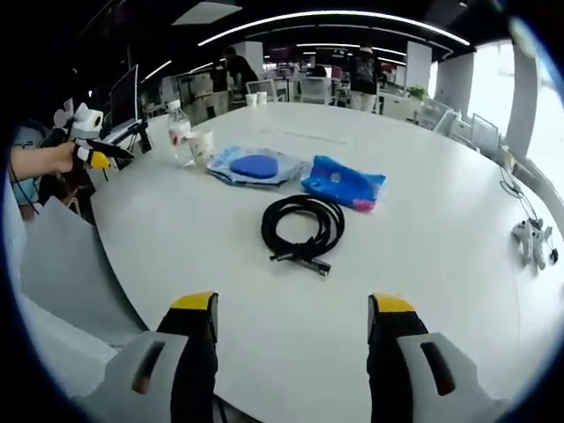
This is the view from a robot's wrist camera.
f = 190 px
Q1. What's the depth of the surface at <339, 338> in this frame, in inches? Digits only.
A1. 5.7

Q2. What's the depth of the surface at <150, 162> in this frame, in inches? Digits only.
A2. 19.2

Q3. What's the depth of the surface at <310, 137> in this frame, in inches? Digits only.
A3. 20.3

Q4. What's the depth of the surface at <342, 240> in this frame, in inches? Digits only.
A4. 9.2

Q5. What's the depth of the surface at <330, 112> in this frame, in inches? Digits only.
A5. 31.5

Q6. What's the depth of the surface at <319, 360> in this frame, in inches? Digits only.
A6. 5.1

